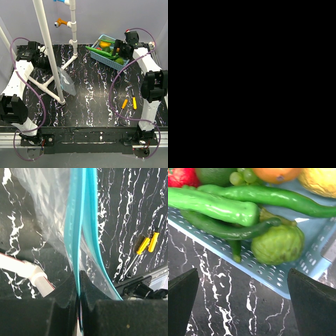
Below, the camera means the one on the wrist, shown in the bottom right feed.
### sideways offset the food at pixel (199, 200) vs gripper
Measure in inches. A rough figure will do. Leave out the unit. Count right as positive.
-2

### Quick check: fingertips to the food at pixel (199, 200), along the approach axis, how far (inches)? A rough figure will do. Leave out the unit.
4

